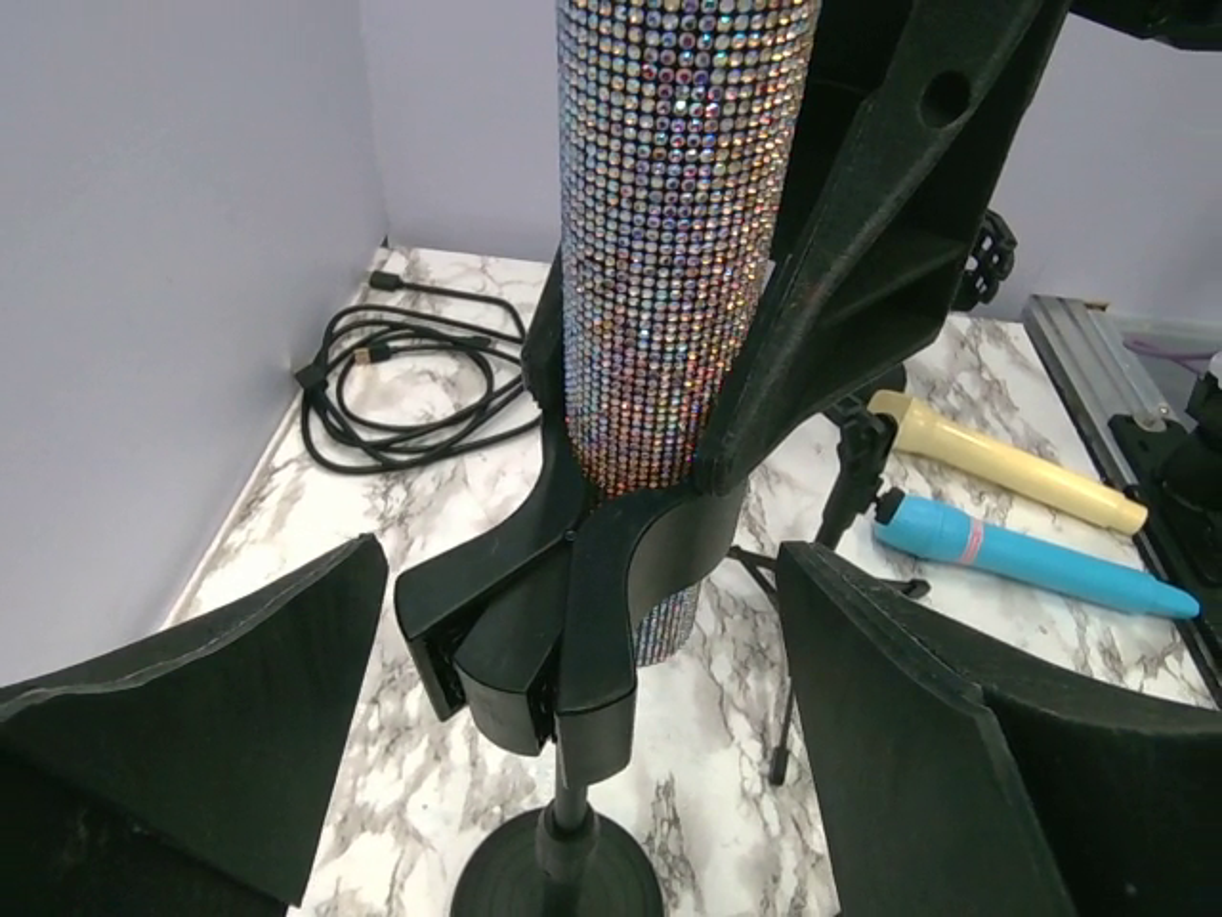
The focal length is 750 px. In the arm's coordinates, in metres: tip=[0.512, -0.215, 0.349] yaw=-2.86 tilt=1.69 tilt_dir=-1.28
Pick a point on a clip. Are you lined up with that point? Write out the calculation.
Clip: at (556, 640)
Where the gripper would land, going straight down: (584, 561)
Offset right in the image ≈ -0.004 m
Offset up in the image ≈ -0.018 m
Image right, in the arm's axes = (cos(yaw), sin(yaw)) = (cos(-2.86), sin(-2.86)) = (-0.961, -0.278)
Image up, in the arm's axes = (-sin(yaw), cos(yaw)) = (0.278, -0.961)
Move = offset right * image right + offset up * image up = -0.004 * (-0.961, -0.278) + (-0.018) * (0.278, -0.961) = (-0.001, 0.018) m
New position = tip + move = (0.512, -0.215) + (-0.001, 0.018) = (0.511, -0.197) m
Distance to move = sqrt((-0.001)^2 + 0.018^2) = 0.018 m
Lined up (within 0.02 m)? 0.018 < 0.02, so yes
